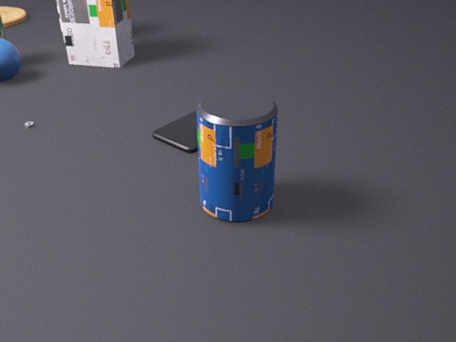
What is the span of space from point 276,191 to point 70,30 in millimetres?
508

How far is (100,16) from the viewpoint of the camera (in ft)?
2.63

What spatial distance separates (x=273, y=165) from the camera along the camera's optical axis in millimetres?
468

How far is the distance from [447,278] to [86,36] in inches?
26.33

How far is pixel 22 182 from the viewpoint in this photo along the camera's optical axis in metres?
0.54

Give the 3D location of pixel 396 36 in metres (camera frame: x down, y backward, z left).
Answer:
(-0.270, -0.992, -0.338)

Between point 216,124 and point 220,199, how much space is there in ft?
0.26

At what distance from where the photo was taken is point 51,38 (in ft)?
3.25

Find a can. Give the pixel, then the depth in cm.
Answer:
(236,154), 43.3 cm

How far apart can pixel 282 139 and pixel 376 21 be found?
1.982 ft

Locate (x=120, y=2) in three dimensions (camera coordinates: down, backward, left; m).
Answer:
(-0.279, -0.819, 0.178)

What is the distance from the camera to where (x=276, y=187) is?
530mm

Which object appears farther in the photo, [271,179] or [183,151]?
[183,151]

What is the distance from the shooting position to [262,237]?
1.506ft

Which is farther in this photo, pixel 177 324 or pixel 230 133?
pixel 230 133

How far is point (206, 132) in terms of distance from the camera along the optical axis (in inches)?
17.14

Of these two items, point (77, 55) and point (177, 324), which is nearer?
point (177, 324)

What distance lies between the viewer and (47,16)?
114.0cm
